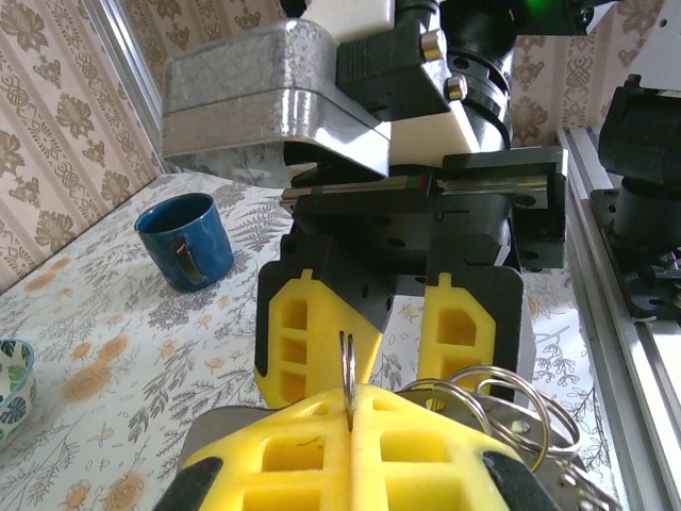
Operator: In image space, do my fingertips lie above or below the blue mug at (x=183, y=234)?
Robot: below
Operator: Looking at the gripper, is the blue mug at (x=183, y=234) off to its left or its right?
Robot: left
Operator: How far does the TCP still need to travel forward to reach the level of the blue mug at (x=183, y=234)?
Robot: ~32.3 cm
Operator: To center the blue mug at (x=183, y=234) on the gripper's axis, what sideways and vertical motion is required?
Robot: 16.9 cm to the left, then 9.4 cm down
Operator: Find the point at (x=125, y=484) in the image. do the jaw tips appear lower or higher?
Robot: higher
